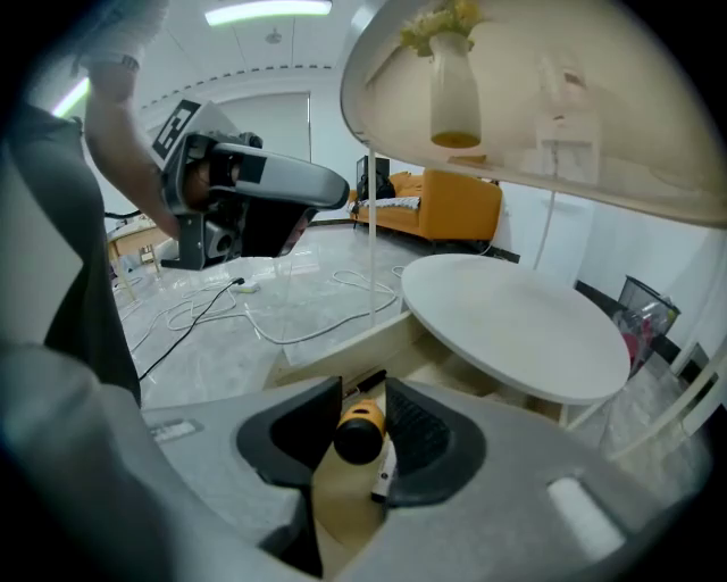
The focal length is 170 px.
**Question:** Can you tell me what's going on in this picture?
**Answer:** A gripper reaches toward an orange and black object in a pale open compartment below a round white tabletop, while a person holds another gripper-like device at left and an orange sofa stands in the background.

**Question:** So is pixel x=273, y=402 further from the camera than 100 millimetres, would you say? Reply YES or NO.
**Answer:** NO

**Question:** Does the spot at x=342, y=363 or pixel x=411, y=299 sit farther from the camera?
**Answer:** pixel x=411, y=299

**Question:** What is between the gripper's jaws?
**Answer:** An orange-yellow object with a black end

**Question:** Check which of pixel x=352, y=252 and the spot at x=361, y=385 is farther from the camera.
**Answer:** pixel x=352, y=252

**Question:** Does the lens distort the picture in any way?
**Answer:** Yes, a wide fisheye view with dark corners

